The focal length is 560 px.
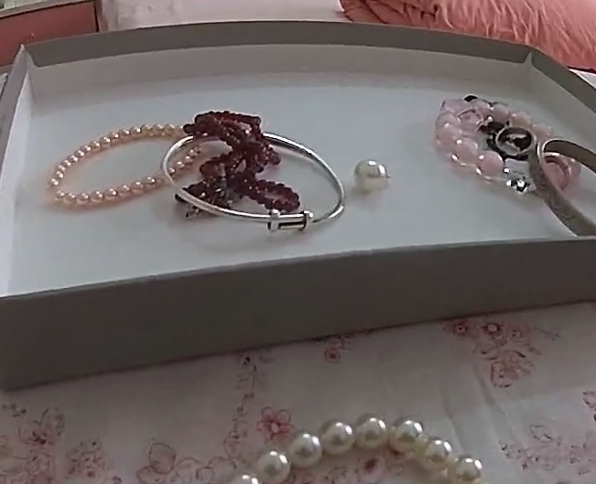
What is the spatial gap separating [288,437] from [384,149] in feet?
0.531

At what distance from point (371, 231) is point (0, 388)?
5.47 inches

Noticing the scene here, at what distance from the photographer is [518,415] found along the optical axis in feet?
0.499

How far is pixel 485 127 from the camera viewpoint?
0.287 m

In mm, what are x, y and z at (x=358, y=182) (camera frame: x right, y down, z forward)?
(25, -25, 230)

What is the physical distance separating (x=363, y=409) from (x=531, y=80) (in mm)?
307

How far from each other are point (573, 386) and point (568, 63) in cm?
125.2

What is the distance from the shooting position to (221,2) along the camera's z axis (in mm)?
1501

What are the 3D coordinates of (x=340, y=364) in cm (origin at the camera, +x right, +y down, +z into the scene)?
(1.2, 3.5, 15.9)

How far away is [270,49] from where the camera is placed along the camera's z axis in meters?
0.314

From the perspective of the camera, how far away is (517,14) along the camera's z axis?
1.126 meters

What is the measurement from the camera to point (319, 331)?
16.1cm

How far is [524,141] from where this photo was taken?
0.932 feet

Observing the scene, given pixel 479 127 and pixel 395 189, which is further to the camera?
pixel 479 127

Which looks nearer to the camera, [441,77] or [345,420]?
[345,420]

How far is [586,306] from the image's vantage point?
0.644 ft

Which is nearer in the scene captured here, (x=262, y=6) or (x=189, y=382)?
(x=189, y=382)

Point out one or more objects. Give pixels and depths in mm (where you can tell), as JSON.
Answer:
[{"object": "shallow grey tray", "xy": [331, 299], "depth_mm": 152}, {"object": "dark red bead strand", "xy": [234, 157]}, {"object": "loose pearl", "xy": [366, 175], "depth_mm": 227}, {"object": "peach bead bracelet", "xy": [103, 167]}, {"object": "pink bead bracelet", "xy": [470, 140]}]
